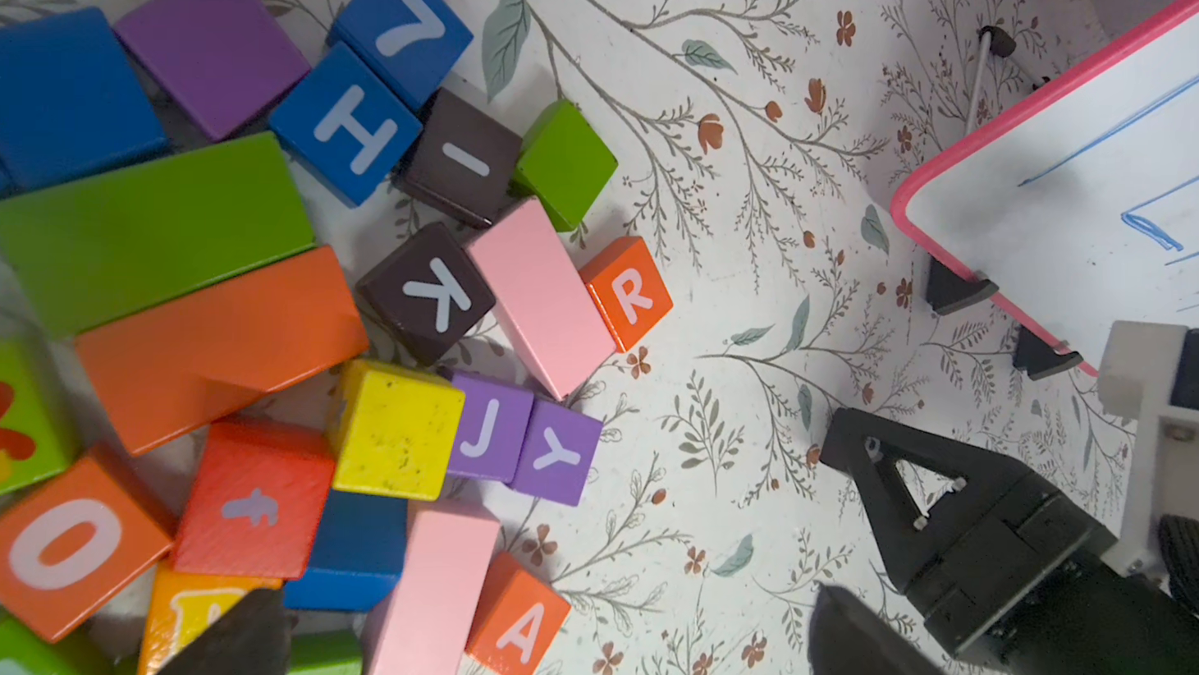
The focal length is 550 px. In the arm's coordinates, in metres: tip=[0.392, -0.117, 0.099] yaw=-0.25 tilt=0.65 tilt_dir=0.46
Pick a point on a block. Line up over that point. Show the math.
Block: at (519, 621)
Where the gripper would land: (441, 484)
Offset right in the image ≈ 0.031 m
Offset up in the image ≈ -0.056 m
Image right, in the arm's axes = (cos(yaw), sin(yaw)) = (cos(-0.25), sin(-0.25)) = (0.969, -0.247)
Image up, in the arm's axes = (-sin(yaw), cos(yaw)) = (0.247, 0.969)
Move = offset right · image right + offset up · image up = 0.031 · (0.969, -0.247) + (-0.056) · (0.247, 0.969) = (0.016, -0.062) m
Goal = tip + move = (0.392, -0.117) + (0.016, -0.062) = (0.408, -0.179) m
Length of the move = √(0.016² + (-0.062)²) = 0.064 m
Lined up already (within 0.02 m)? 0.064 ≥ 0.02, so no
